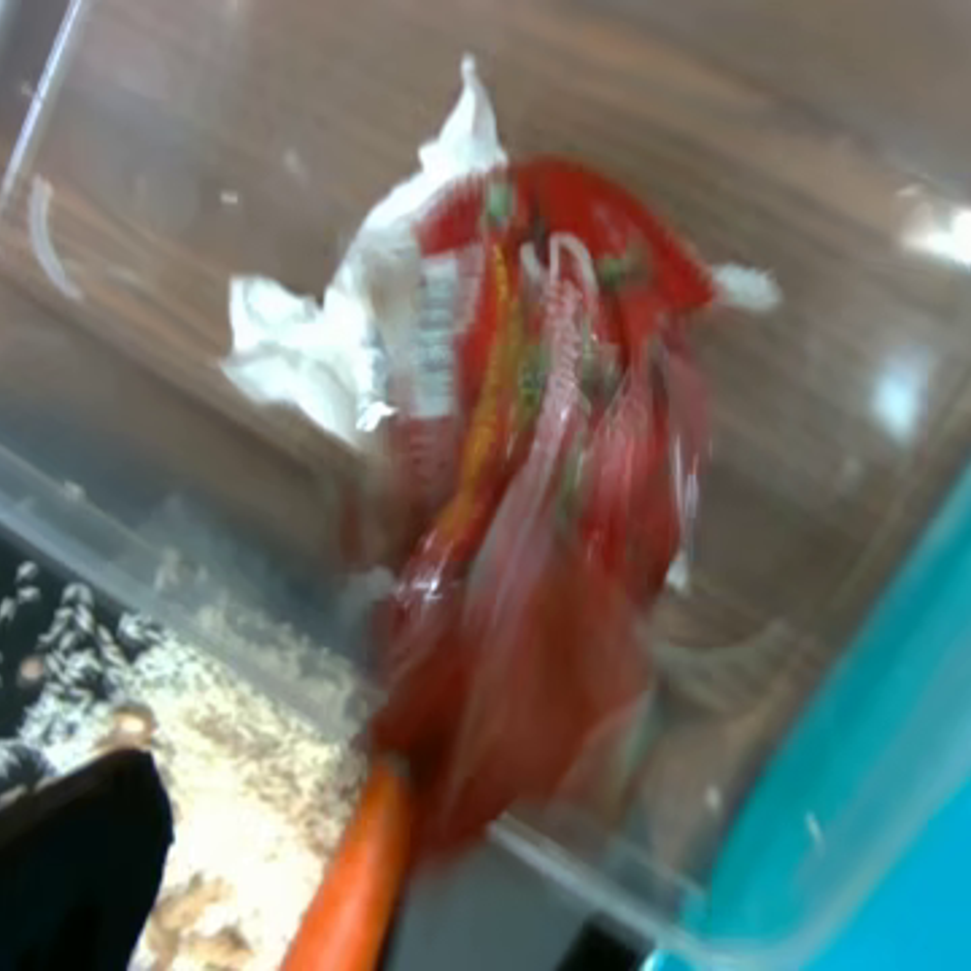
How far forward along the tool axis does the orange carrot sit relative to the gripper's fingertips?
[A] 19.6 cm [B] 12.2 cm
B
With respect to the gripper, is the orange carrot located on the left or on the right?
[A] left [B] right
A
